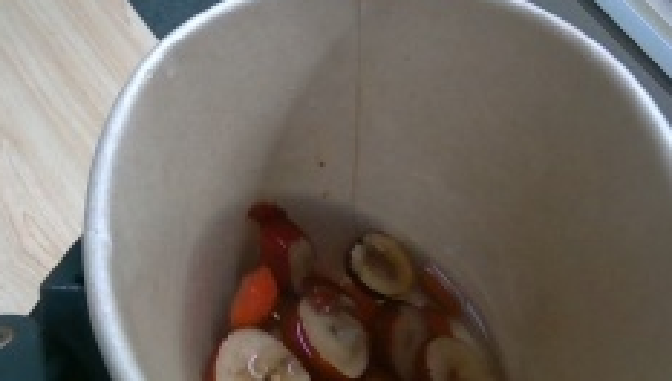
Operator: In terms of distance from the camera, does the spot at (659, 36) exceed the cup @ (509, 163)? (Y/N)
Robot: Y.
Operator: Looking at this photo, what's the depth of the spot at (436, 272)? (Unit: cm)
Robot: That's 13.8 cm.
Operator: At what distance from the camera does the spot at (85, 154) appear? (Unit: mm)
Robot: It's about 416 mm away.
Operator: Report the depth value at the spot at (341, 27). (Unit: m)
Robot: 0.101 m.
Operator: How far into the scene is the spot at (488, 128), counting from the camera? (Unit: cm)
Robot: The spot at (488, 128) sits about 10.9 cm away.
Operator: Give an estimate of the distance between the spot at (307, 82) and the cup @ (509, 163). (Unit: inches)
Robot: Just about 1.5 in.
